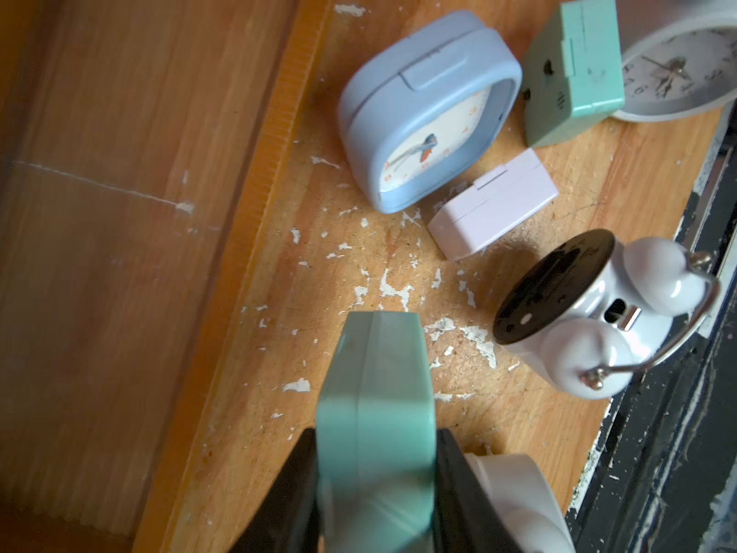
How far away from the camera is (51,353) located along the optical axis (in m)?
0.214

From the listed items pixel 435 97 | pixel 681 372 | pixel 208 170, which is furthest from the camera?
pixel 681 372

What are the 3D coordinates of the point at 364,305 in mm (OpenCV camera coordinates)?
(-3, 19, 225)

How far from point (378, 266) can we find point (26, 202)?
0.785 ft

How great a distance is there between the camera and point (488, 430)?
9.25 inches

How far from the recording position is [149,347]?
21.7cm

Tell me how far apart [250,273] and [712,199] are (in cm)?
35.4

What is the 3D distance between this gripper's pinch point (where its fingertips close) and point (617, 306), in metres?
0.129

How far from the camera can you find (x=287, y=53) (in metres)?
0.194

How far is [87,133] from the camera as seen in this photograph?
0.208 metres

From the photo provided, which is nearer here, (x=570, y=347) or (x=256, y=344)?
(x=570, y=347)

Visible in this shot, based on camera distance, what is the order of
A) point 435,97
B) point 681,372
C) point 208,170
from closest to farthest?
point 435,97
point 208,170
point 681,372

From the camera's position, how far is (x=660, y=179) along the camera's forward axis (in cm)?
23.3

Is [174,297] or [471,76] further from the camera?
[174,297]

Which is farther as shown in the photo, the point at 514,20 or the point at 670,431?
the point at 670,431

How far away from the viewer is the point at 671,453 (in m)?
0.245

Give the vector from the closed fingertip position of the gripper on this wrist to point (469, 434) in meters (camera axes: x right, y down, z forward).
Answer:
(0.074, 0.063, 0.138)

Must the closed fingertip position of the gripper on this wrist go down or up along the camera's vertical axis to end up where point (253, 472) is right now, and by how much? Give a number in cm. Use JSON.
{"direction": "down", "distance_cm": 8.4}

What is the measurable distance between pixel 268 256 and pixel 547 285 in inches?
7.15

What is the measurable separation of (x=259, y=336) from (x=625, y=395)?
0.284 metres

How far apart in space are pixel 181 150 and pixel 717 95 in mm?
345

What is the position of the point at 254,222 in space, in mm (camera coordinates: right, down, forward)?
(-72, -32, 195)

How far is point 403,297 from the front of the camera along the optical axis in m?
0.226

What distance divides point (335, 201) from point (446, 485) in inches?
7.13

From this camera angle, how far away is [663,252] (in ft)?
0.443

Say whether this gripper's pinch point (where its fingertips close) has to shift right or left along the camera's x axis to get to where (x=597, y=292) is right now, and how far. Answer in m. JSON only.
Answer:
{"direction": "right", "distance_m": 0.106}

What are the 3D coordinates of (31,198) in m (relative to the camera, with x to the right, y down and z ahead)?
(-0.225, -0.049, 0.208)
